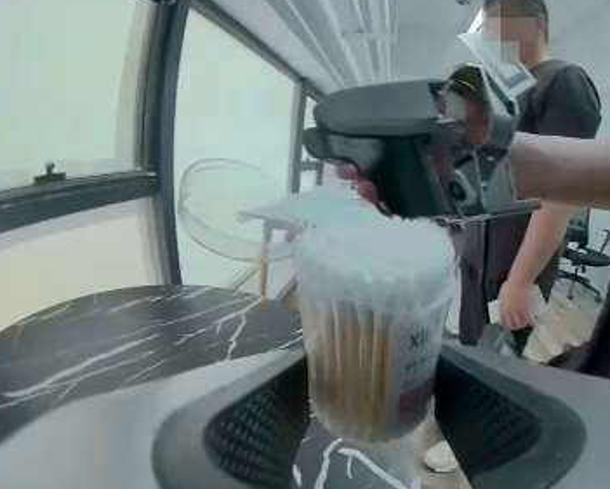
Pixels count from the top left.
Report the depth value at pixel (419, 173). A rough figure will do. 19 cm
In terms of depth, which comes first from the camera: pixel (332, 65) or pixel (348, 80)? Pixel (332, 65)
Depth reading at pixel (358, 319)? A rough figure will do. 8 cm
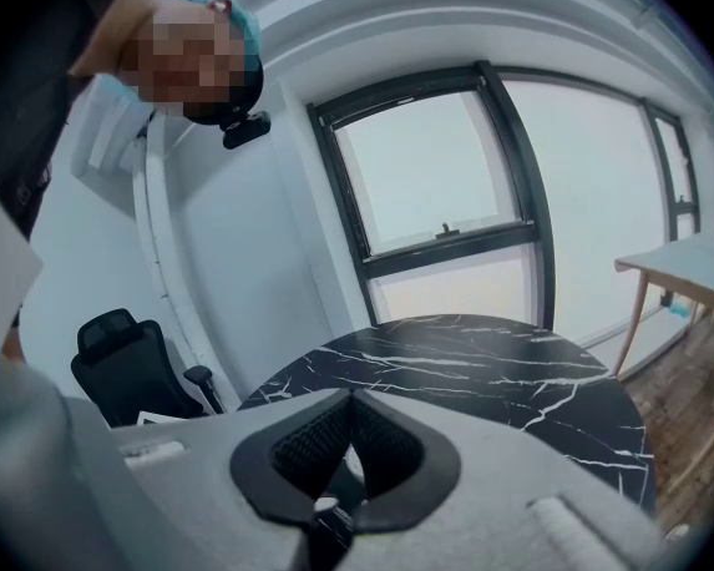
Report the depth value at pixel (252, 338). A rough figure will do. 81 cm
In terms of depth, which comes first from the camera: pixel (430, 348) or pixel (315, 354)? Pixel (430, 348)
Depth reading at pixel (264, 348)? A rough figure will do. 81 cm
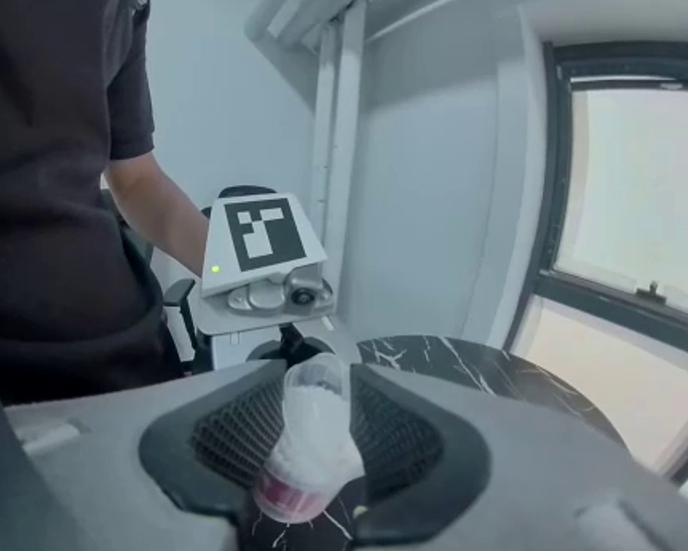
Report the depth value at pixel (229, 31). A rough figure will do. 78 cm
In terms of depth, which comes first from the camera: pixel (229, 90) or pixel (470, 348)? Pixel (470, 348)
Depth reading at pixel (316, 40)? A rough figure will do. 98 cm
